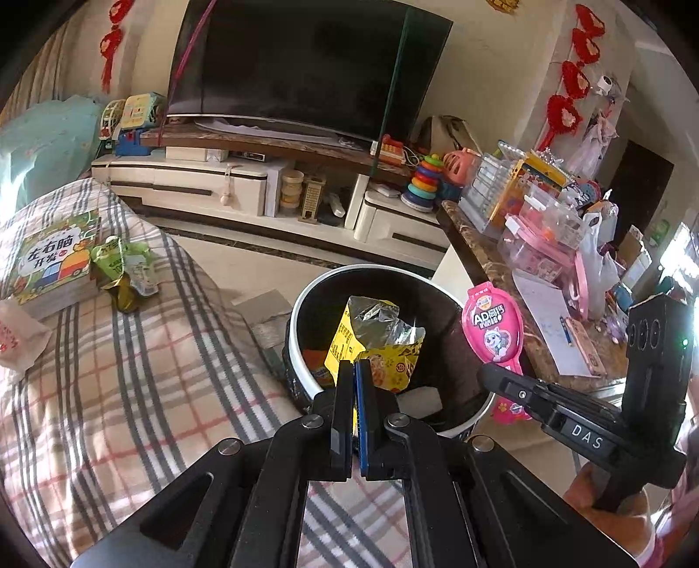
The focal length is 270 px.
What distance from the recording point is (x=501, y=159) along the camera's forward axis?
613 millimetres

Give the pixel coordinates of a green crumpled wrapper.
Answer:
(122, 271)

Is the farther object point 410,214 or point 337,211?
point 337,211

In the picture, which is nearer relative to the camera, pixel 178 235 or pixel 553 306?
pixel 553 306

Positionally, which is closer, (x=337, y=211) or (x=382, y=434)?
(x=382, y=434)

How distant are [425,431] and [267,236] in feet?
3.922

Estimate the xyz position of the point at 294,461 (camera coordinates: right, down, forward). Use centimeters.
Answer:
(-1.6, 4.3, 6.1)

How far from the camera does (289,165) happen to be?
3.473 feet

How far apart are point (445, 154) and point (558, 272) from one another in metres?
0.820

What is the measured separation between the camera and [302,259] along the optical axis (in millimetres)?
1130

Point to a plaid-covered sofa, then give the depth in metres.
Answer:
(131, 372), 0.155 metres

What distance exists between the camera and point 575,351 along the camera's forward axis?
40.3 centimetres

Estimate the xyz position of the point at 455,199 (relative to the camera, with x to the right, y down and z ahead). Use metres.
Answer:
(0.413, -0.412, 0.991)

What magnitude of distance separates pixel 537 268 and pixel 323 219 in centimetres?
90.7

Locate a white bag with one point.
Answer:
(18, 341)

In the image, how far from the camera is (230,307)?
0.909 feet

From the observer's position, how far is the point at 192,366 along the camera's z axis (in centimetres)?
18.2

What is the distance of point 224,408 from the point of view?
0.170 meters

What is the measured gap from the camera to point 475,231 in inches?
26.44

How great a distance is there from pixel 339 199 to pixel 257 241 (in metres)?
0.444

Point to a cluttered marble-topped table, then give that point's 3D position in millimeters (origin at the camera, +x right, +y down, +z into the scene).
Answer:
(503, 271), at (334, -64, 538)

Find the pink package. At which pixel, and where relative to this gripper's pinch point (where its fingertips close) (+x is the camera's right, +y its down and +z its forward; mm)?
(494, 323), offset (96, -18, 37)

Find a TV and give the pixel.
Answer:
[306,66]
